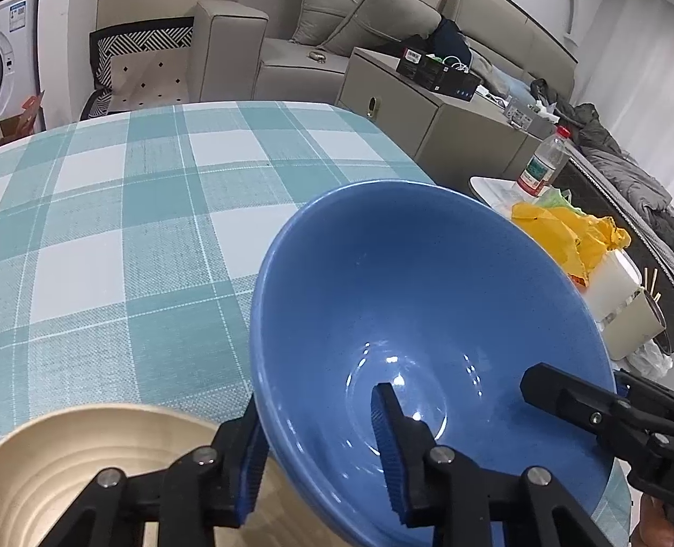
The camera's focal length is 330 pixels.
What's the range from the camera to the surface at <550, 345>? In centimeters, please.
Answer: 15.2
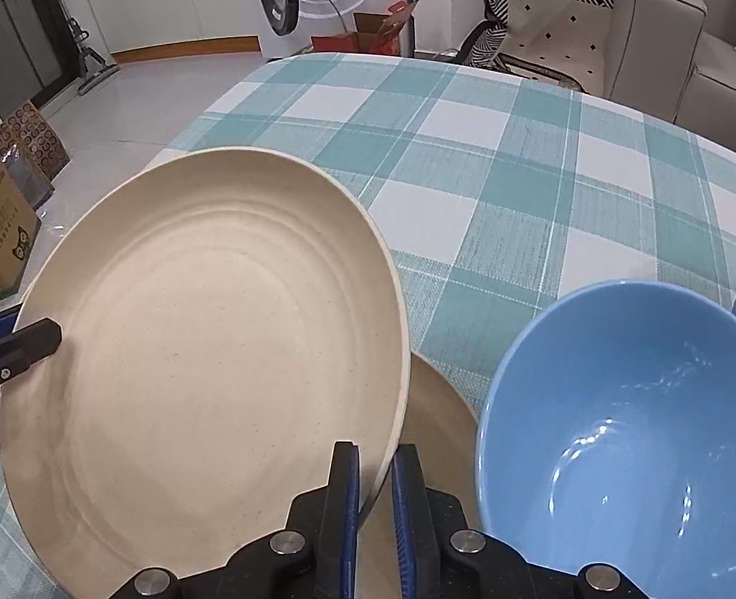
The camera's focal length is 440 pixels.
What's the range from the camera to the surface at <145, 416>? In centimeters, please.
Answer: 16.4
